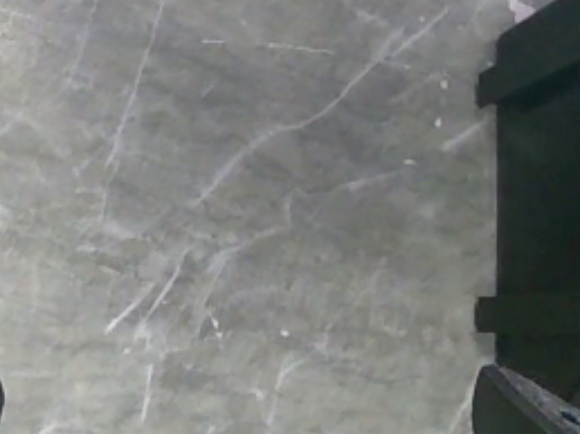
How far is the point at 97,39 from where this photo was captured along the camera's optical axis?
1.056ft

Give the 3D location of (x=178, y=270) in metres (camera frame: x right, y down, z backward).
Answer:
(-0.041, 0.020, -0.320)

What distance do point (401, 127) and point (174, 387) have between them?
0.441 feet

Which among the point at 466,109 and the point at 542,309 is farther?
the point at 466,109

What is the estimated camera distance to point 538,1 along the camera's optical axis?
1.233ft

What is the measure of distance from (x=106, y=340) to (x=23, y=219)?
2.03 inches

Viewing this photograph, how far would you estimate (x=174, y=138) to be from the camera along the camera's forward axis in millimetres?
325

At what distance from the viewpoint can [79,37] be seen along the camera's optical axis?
32.0 cm

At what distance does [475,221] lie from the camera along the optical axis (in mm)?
355

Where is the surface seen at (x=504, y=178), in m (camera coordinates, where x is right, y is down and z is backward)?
(0.085, -0.015, -0.353)

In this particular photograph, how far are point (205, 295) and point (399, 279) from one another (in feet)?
0.251

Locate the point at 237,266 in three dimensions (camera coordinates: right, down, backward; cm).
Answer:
(-2.0, 1.9, -32.6)

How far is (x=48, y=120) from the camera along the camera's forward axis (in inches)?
12.34

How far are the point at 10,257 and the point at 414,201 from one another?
155mm

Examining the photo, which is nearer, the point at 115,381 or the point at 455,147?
the point at 115,381

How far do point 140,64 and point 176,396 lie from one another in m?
0.122

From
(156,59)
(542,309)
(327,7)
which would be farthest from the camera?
(327,7)

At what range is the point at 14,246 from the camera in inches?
12.01

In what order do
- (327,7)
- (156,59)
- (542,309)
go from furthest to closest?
(327,7) > (156,59) > (542,309)

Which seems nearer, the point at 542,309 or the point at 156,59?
the point at 542,309

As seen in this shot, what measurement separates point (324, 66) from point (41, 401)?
0.537 feet

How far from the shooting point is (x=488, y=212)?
0.357m

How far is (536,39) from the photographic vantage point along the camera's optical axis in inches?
12.76
